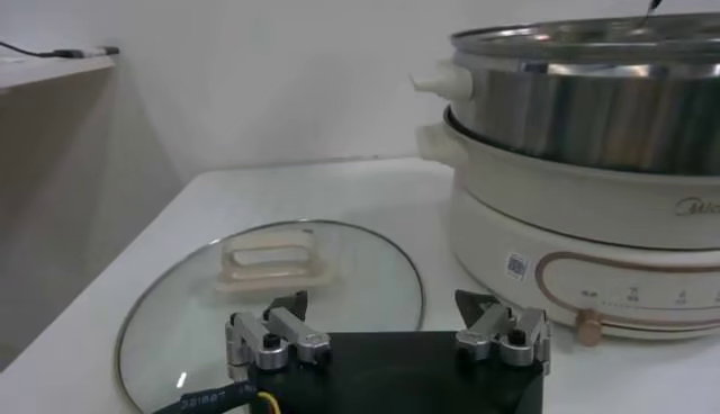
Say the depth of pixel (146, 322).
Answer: 0.360 meters
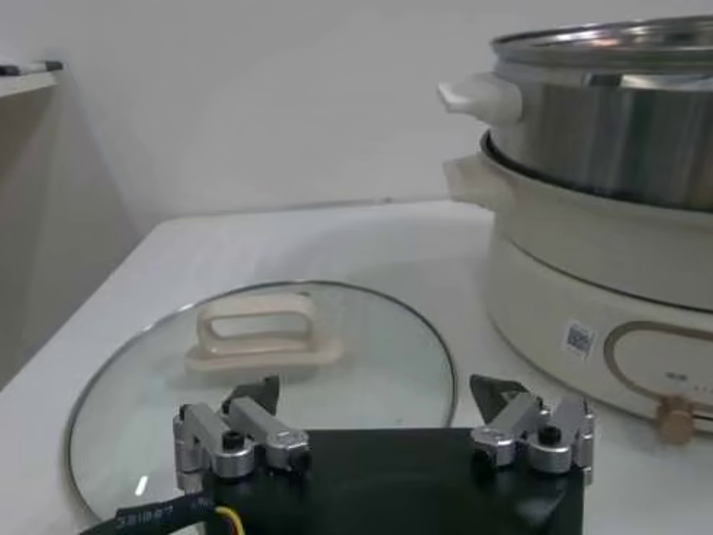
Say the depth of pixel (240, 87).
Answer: 0.628 meters
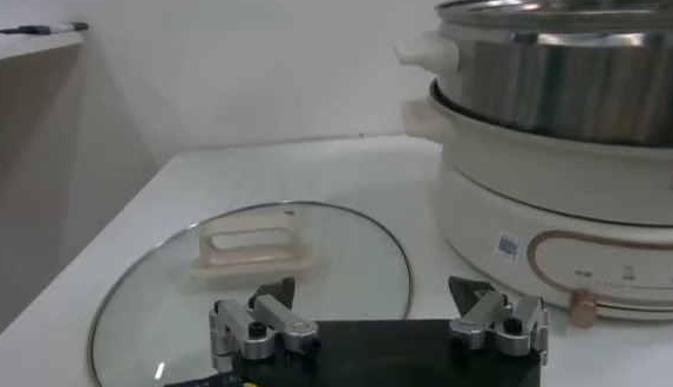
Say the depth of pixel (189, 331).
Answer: 0.332 meters
